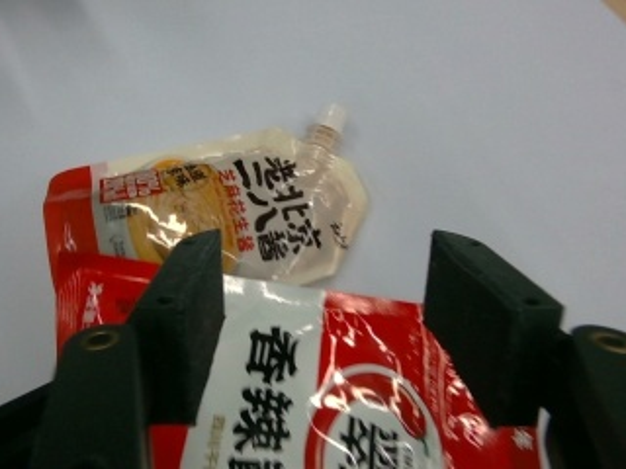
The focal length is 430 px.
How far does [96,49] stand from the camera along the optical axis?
0.842 ft

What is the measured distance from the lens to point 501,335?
0.244 feet

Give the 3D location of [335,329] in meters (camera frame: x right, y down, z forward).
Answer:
(0.011, 0.047, 0.212)

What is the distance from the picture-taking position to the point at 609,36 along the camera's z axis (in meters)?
0.342

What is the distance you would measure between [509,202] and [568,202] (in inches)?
1.57

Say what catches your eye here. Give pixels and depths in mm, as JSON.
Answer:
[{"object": "red packet", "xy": [335, 389], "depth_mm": 201}]

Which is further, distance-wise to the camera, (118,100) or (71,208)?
(118,100)

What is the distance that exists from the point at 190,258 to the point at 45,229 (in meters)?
0.144

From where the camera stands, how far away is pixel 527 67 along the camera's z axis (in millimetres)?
313

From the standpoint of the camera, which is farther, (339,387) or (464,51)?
(464,51)

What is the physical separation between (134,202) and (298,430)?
0.131 meters

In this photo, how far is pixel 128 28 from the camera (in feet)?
0.878

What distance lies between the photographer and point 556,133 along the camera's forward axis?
292mm

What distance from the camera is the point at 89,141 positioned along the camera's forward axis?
231mm

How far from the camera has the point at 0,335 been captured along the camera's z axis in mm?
185

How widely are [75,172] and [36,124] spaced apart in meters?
0.050

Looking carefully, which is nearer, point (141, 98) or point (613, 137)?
point (141, 98)

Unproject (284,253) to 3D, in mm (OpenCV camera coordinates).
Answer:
(-15, 10, 218)
